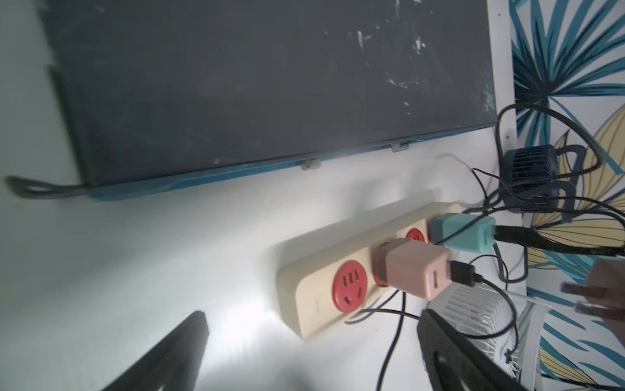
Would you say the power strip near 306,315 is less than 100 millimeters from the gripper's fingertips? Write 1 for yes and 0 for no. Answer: 1
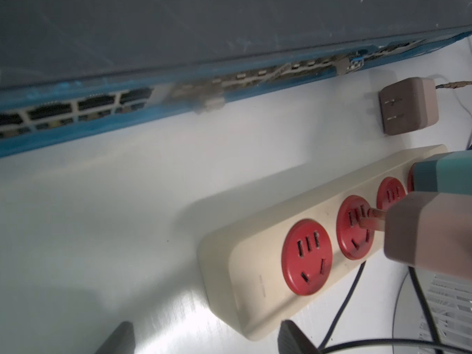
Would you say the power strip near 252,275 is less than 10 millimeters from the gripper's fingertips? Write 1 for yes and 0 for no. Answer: 0
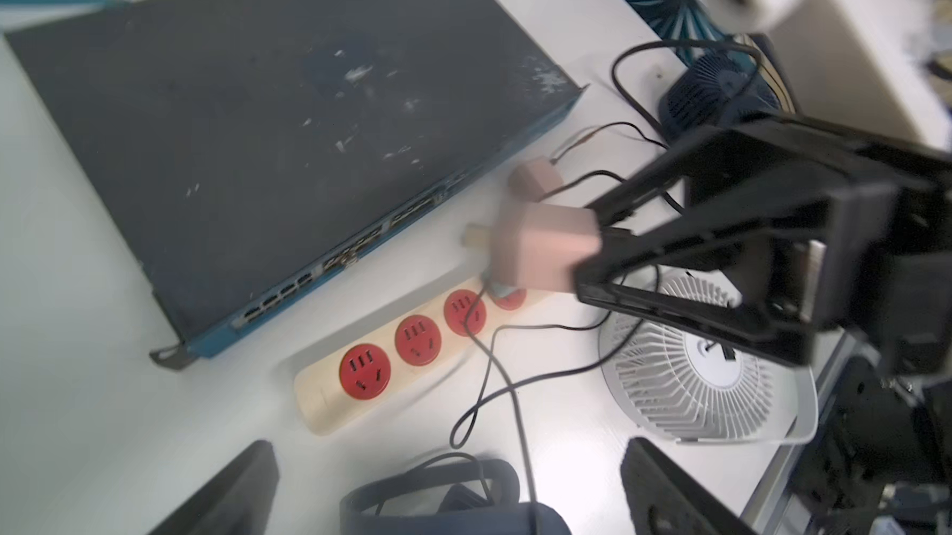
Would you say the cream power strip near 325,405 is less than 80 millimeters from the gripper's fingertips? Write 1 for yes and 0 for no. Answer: 0
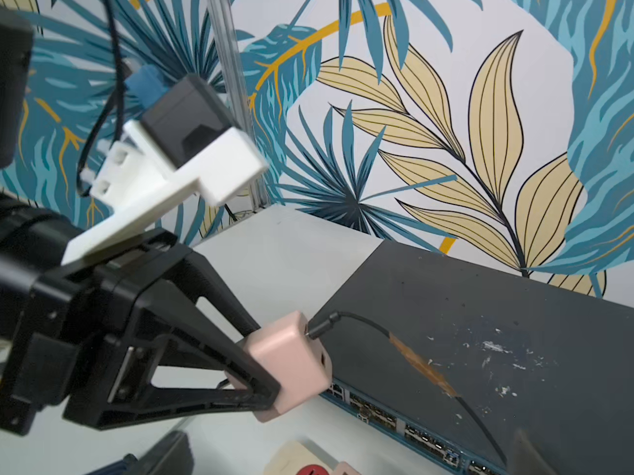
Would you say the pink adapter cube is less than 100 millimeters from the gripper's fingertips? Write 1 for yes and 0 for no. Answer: 1
